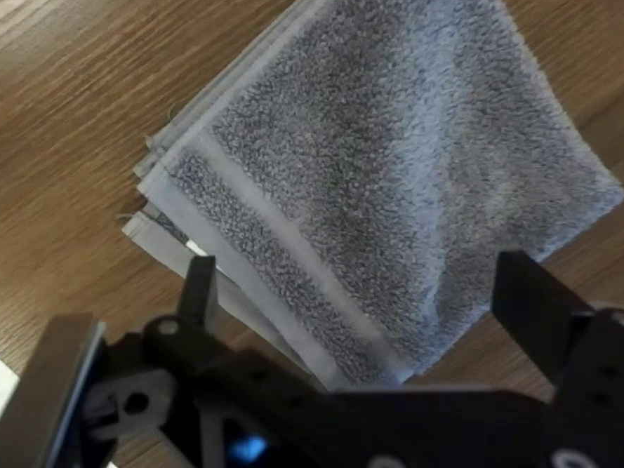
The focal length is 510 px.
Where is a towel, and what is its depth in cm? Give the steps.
Position in the image: (375, 156)
Edge pixels: (237, 290), (524, 42)
Apparent span = sqrt((524 - 237)**2 + (290 - 42)**2) = 379 px
Real span ~ 16.5 cm
Distance from the camera = focal length * real span / apparent span = 510 * 16.5 / 379 = 22.2 cm
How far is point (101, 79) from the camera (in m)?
0.216
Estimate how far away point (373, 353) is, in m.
0.258
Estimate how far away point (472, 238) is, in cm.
24.5
